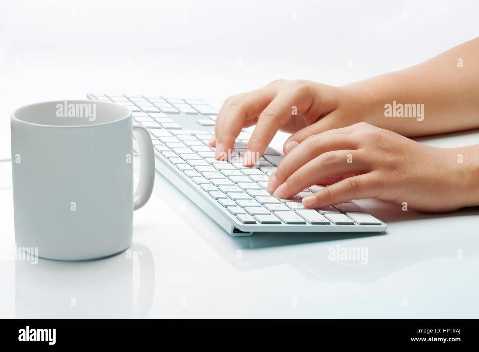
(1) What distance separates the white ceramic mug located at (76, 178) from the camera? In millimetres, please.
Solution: 544
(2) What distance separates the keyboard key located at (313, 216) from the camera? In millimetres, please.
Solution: 621
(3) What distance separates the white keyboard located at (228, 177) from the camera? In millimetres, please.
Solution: 676
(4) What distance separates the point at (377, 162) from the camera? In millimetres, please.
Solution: 649
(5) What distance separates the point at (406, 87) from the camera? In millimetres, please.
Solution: 874
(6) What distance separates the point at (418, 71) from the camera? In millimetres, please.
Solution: 895
